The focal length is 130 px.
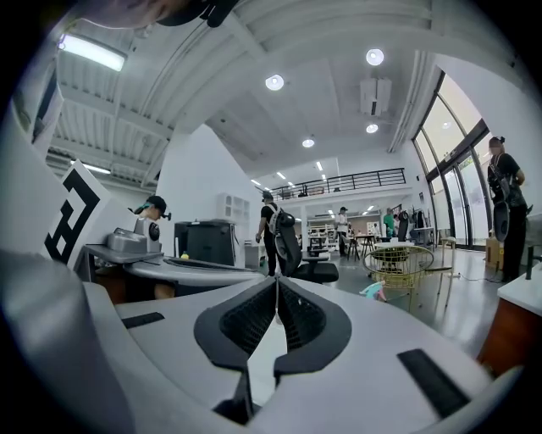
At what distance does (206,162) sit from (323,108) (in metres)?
4.60

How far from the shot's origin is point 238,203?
3.13m

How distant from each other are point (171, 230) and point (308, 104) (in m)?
5.49

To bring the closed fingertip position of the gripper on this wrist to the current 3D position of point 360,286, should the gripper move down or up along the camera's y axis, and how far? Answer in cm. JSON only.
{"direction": "down", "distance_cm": 99.3}

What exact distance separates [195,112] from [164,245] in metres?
1.66

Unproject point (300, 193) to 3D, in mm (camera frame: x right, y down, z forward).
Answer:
(1268, -1142, 6500)

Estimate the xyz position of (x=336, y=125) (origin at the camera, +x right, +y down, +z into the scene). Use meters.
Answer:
(2.581, -3.854, 4.449)

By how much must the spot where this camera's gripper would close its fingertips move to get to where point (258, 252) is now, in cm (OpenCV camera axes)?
(-42.8, 87.6, 304.5)

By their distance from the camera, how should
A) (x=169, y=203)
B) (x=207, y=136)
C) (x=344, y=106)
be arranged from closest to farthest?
(x=169, y=203)
(x=207, y=136)
(x=344, y=106)

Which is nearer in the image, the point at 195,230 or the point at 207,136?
the point at 195,230

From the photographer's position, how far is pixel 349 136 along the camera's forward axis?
15.898 ft

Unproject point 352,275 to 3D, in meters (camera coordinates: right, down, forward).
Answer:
(1.465, 1.134, 2.090)

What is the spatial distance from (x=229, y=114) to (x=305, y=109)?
2.91 m

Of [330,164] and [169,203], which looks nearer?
[169,203]

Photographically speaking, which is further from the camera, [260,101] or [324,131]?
[324,131]

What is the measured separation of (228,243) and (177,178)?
1121mm

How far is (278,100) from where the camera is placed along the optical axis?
3642 millimetres

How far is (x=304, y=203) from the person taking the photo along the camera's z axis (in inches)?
237.05

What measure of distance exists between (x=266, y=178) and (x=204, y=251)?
23.154 ft

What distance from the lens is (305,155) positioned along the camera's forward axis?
20.171ft

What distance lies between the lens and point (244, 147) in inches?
231.68

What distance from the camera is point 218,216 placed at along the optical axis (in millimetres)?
2722

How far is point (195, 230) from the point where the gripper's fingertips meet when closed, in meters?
1.60

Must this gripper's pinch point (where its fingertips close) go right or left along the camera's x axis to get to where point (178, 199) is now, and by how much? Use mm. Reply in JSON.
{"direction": "left", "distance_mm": 1352}

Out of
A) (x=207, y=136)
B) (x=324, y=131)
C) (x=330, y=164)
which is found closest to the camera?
(x=207, y=136)

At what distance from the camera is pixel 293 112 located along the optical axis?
410.2 centimetres

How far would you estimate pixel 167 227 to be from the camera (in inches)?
47.82
